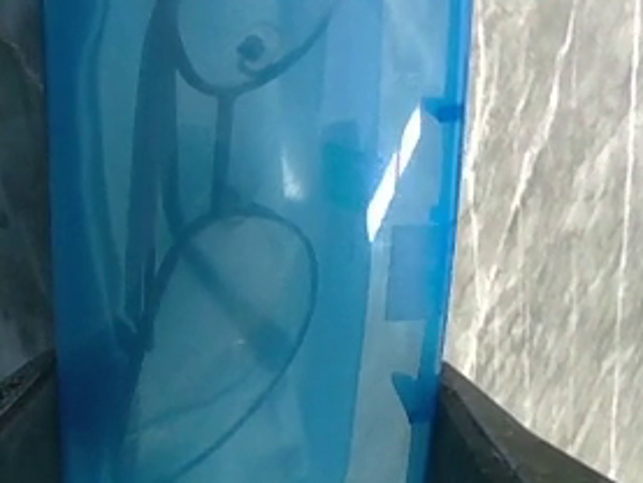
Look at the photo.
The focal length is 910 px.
Comparing the spot at pixel 481,358 and the spot at pixel 365,414, the smaller distance from the camera belongs to the spot at pixel 365,414.
From the lens, the spot at pixel 560,458 is about 4.0 inches away.
The z-distance from the camera to the spot at pixel 446,66 is 4.9 inches.
Along the camera's viewing axis, the spot at pixel 388,435 is 5.2 inches out.
From the viewpoint of this photo, the spot at pixel 453,77 is 4.9 inches away.
